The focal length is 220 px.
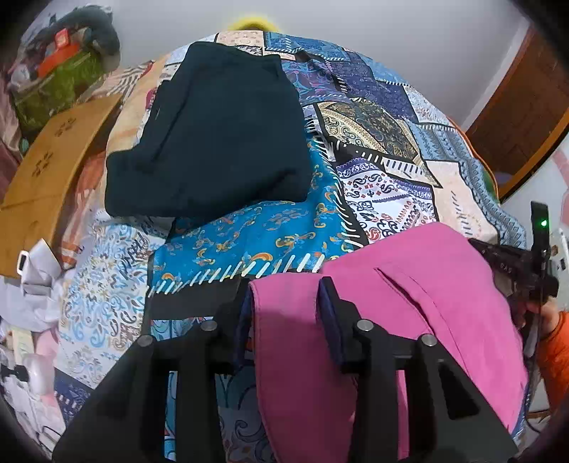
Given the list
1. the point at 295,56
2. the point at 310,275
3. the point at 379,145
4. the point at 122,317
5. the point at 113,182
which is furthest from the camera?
the point at 295,56

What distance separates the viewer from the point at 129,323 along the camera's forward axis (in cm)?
17.0

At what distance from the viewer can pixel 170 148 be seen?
22.1cm

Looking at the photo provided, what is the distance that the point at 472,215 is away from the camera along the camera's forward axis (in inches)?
10.75

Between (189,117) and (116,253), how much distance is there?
0.189m

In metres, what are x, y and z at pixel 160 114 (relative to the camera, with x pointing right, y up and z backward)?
(-0.169, 0.154, -0.229)

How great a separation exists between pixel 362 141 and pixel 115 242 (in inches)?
13.20

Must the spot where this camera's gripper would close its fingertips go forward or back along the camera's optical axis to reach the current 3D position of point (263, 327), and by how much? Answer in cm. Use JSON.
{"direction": "back", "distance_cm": 4.3}

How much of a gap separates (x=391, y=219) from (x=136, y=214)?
26.8cm

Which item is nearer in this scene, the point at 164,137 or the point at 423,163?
the point at 164,137

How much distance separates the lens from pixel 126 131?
283 millimetres

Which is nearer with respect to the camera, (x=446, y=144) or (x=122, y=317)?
(x=122, y=317)

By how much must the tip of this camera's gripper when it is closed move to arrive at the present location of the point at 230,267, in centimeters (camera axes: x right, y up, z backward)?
(-4.1, 0.7, -2.8)

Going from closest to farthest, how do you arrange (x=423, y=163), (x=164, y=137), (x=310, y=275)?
(x=310, y=275) → (x=164, y=137) → (x=423, y=163)

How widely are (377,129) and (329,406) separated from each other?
32.3 centimetres

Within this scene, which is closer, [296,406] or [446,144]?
[296,406]

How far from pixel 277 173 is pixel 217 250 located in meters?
0.091

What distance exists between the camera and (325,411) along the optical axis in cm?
6.6

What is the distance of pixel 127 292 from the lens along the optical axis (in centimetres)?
18.2

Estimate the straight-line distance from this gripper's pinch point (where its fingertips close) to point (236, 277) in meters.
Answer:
0.038

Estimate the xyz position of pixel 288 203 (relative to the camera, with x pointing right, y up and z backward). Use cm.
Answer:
(0.3, 2.5, -21.0)

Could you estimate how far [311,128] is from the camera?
0.264 m

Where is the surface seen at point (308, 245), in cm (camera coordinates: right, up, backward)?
(1.6, -1.1, -15.1)

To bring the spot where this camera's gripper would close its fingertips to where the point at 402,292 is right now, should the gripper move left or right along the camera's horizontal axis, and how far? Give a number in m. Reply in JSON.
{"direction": "right", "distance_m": 0.066}

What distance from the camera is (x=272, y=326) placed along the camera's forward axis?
88 millimetres

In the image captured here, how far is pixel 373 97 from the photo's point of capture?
439mm

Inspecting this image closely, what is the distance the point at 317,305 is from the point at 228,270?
84 mm
